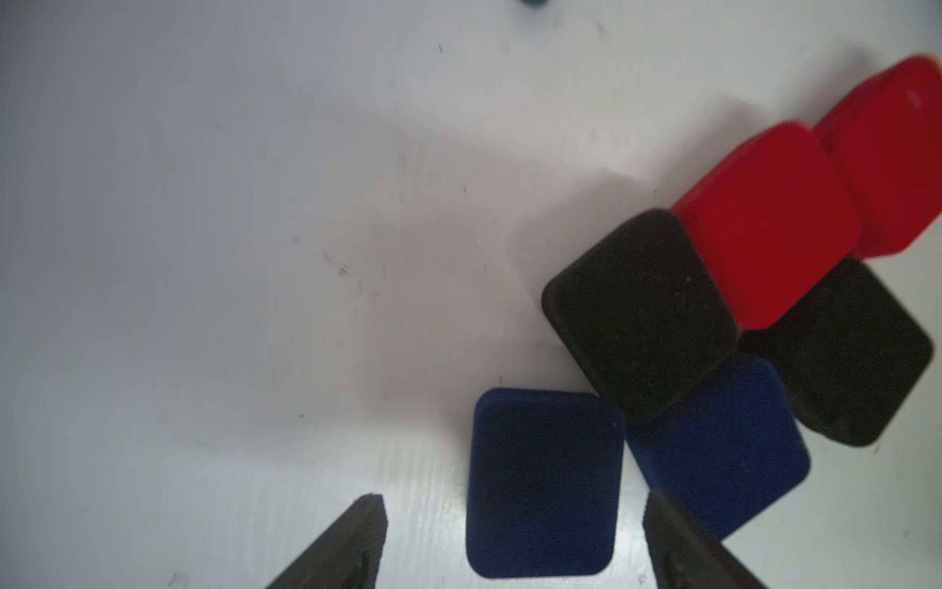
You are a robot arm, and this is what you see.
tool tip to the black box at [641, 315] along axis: 4 cm
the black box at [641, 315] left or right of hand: right
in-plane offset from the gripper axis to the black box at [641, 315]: right: 5 cm; up: 3 cm
